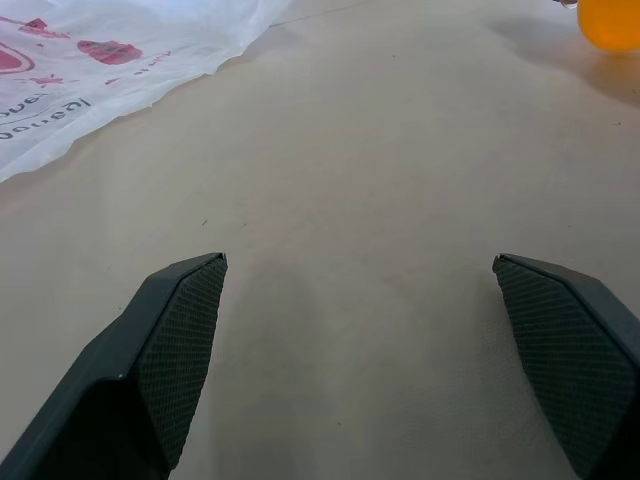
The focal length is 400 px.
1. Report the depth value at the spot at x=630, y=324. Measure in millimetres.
63 millimetres
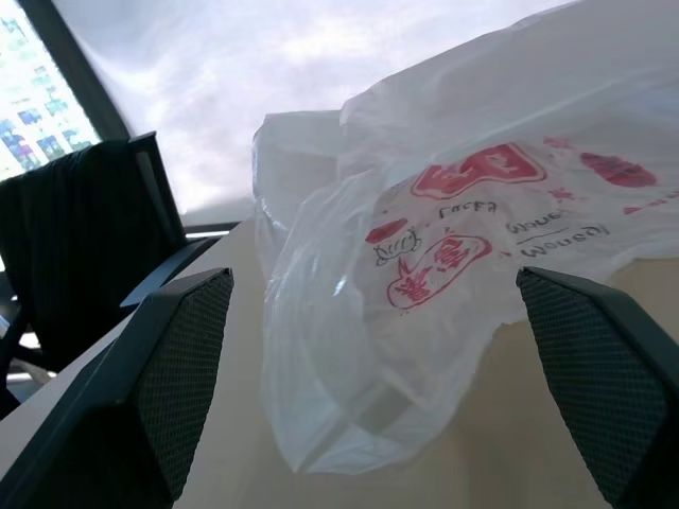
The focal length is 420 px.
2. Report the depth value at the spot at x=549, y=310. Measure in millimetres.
90 millimetres
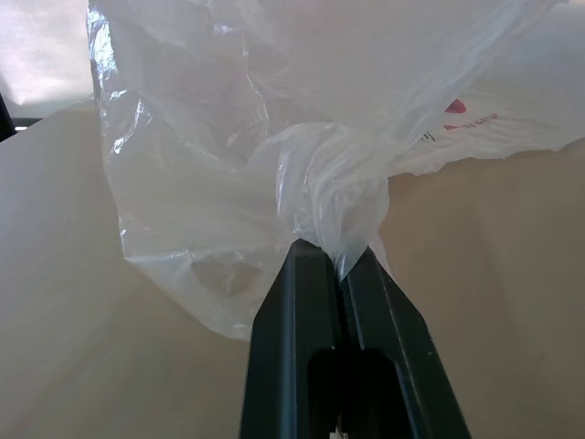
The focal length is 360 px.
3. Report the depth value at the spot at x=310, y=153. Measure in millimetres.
99 millimetres
